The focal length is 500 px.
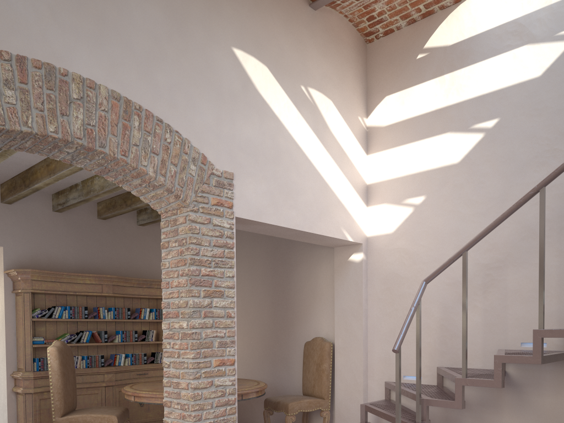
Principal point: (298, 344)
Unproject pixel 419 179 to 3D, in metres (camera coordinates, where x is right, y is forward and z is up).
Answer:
(1.21, 4.98, 1.65)

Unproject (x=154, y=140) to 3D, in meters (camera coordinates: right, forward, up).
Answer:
(-1.00, 3.45, 1.41)

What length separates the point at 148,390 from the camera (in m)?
4.87

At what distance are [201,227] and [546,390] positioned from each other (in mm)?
3155

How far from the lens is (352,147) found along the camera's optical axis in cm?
519

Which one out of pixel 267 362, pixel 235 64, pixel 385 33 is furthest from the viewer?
pixel 267 362

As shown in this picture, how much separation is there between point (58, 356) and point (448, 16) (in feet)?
15.9

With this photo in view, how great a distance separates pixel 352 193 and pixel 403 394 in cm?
216

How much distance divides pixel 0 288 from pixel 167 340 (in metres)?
2.79

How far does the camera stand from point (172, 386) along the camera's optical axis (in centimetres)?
391

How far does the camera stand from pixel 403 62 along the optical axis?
5060 millimetres

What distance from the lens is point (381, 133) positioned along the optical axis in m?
5.26

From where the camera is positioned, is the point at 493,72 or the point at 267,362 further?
the point at 267,362

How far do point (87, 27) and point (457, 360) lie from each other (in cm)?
391

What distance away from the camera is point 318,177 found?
4.78 metres

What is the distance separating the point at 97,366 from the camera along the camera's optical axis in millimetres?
5975

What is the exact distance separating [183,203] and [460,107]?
283 centimetres

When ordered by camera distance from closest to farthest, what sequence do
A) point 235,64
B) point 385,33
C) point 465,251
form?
point 465,251 < point 235,64 < point 385,33

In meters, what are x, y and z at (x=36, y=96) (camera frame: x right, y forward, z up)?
(-1.51, 2.88, 1.43)

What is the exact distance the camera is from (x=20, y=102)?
2.82 metres

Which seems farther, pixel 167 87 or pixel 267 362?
pixel 267 362

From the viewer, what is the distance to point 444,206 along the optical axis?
482cm
